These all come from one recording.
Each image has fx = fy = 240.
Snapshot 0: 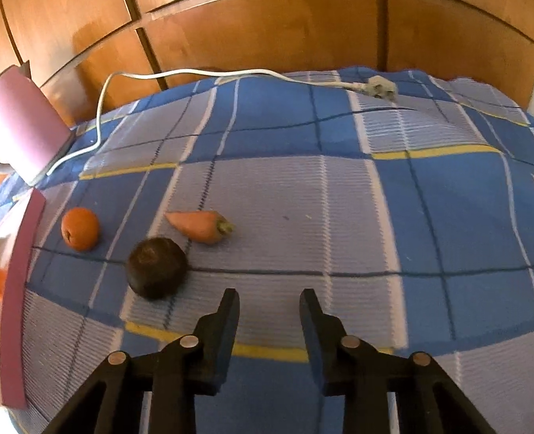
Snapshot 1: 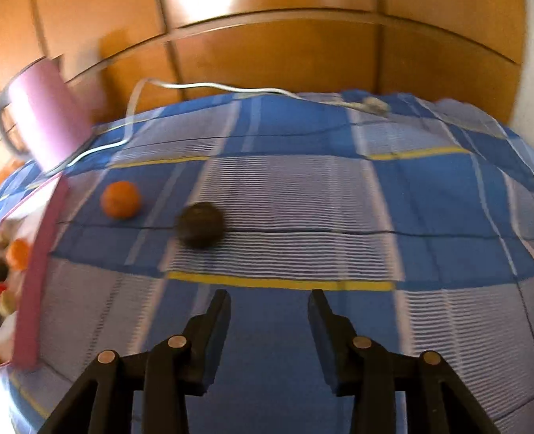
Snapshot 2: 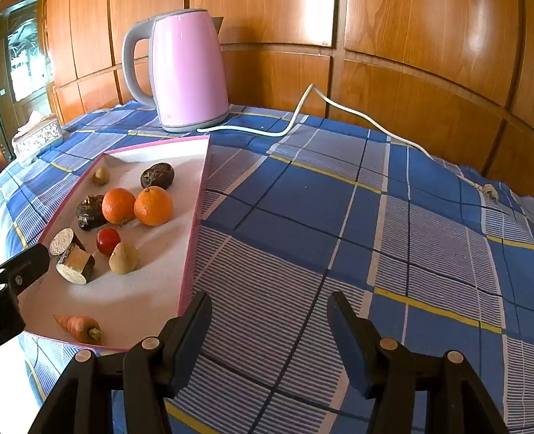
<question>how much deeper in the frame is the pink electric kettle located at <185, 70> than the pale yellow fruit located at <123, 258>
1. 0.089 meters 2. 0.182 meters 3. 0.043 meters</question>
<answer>2</answer>
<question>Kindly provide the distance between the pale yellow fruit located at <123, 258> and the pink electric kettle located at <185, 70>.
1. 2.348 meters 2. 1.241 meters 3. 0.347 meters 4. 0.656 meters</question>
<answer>3</answer>
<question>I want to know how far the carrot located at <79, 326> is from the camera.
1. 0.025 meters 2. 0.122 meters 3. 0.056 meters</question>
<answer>2</answer>
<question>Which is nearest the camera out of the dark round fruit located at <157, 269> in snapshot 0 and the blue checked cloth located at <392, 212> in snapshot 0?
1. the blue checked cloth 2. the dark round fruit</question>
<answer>2</answer>
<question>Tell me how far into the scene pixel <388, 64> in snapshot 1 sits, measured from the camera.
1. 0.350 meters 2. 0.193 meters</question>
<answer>1</answer>
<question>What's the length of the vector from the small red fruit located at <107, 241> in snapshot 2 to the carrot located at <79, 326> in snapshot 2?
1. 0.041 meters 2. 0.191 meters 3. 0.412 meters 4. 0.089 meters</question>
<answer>4</answer>
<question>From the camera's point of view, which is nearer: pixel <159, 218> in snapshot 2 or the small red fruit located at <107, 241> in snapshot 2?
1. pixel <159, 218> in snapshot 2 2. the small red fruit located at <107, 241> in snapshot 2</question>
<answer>2</answer>
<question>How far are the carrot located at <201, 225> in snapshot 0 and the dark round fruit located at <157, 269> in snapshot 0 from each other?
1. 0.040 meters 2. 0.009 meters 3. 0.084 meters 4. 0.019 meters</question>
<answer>1</answer>
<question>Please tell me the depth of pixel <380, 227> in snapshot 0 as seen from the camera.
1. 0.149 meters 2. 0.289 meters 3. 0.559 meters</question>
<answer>1</answer>
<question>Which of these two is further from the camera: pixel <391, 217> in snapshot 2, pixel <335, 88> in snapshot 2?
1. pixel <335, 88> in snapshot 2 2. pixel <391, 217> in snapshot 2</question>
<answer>1</answer>
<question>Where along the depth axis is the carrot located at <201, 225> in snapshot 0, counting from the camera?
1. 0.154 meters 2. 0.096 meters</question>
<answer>1</answer>
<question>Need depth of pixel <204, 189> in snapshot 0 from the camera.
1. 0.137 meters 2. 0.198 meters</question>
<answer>2</answer>
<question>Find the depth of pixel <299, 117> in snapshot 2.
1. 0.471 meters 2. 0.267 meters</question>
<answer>1</answer>
